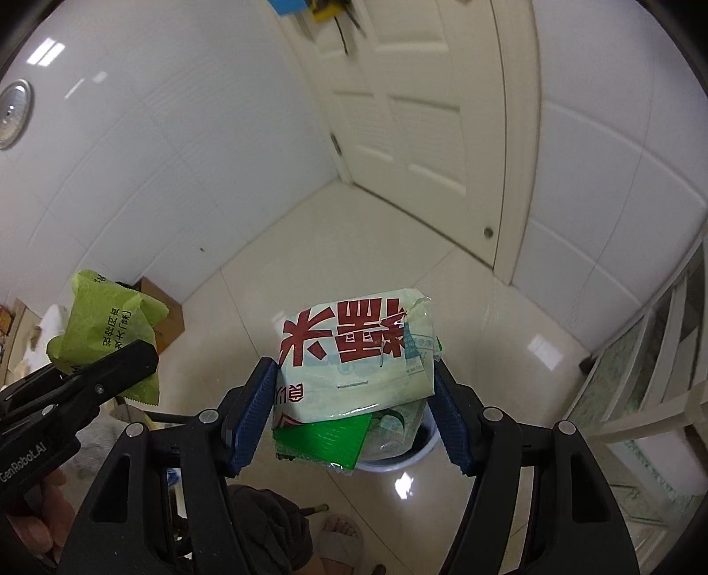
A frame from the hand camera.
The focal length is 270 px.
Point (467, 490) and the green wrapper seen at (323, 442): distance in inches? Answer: around 26.1 in
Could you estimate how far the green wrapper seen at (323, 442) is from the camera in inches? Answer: around 3.7 in
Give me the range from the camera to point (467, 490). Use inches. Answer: around 19.2 in
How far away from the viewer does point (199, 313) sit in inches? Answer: around 43.6 in
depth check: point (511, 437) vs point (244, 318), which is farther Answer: point (244, 318)
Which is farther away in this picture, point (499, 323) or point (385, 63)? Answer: point (499, 323)
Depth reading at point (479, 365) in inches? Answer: around 26.1 in
